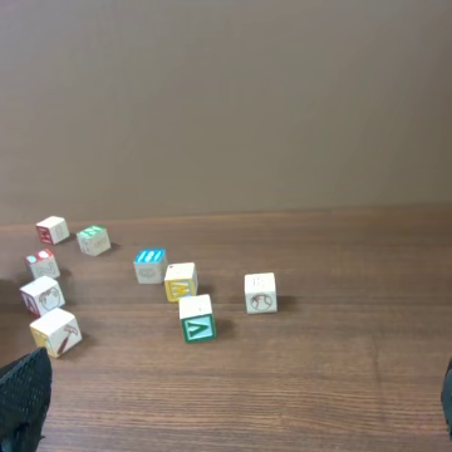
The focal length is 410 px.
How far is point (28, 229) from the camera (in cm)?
65.3
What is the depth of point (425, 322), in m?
0.37
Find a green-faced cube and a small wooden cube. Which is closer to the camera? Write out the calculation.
Green-faced cube: at (93, 237), depth ≈ 54.8 cm
Small wooden cube: at (54, 328), depth ≈ 36.8 cm
Depths: 36.8 < 54.8
Closer to the camera: small wooden cube
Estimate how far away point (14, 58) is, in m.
0.56
